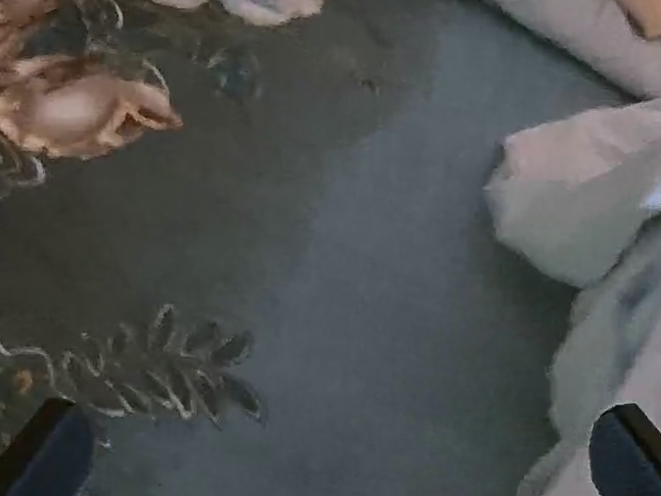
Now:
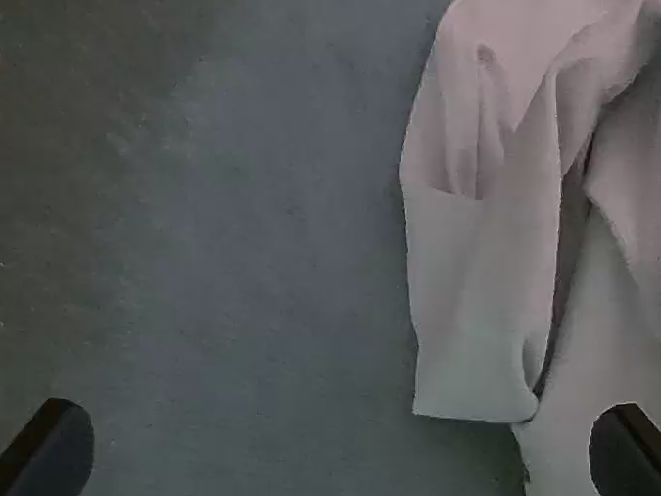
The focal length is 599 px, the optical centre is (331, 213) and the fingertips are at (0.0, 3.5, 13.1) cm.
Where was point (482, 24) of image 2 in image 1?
[528, 152]
